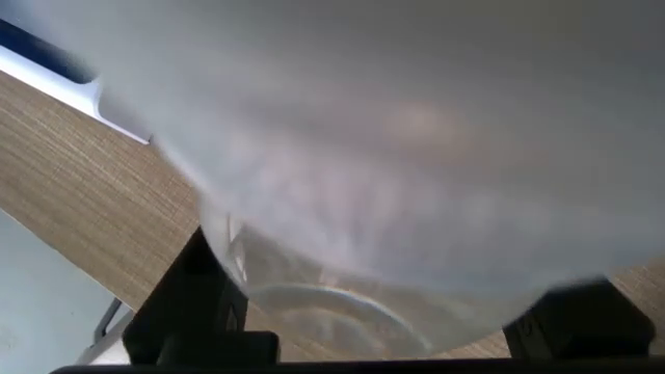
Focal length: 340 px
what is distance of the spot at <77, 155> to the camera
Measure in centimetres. about 22.2 cm
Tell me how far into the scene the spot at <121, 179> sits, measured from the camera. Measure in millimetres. about 219 mm
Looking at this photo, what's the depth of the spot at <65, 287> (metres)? about 0.941 m
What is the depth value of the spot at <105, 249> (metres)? about 0.214 m
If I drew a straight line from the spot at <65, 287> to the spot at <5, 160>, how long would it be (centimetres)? about 93.9 cm
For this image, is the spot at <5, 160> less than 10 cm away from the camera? no
